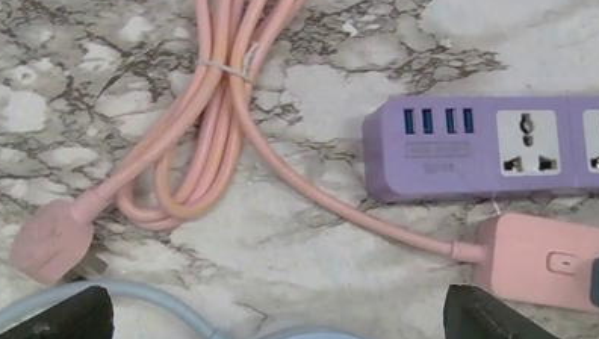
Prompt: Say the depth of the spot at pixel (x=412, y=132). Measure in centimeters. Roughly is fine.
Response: It's roughly 32 cm from the lens.

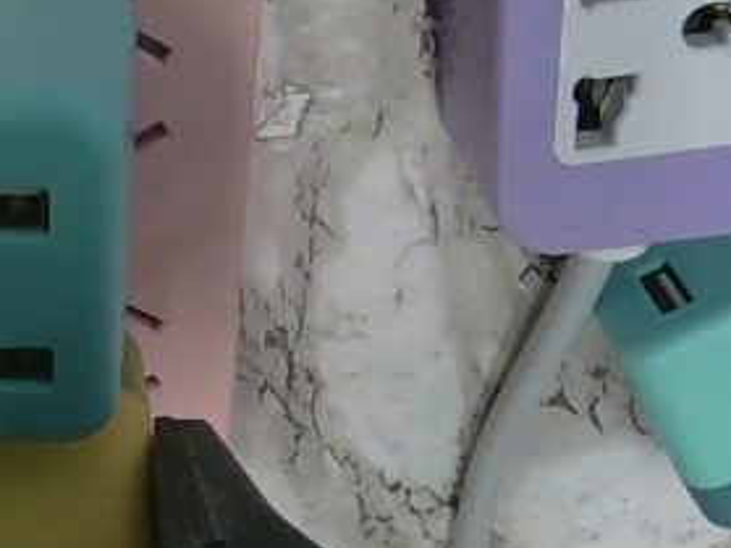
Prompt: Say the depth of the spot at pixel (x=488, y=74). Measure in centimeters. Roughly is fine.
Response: It's roughly 15 cm from the lens.

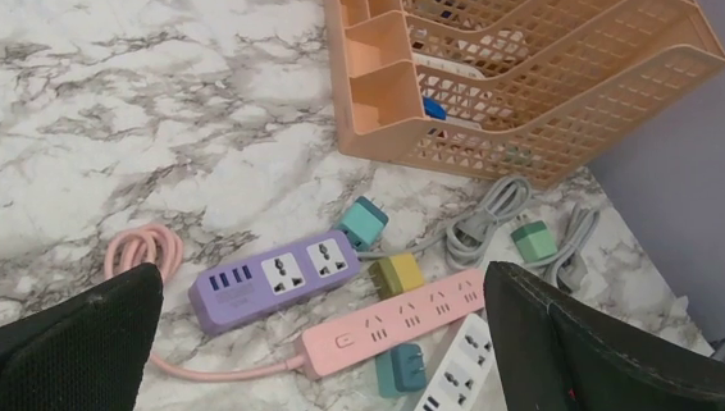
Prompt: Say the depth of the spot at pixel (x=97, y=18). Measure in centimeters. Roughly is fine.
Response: It's roughly 58 cm from the lens.

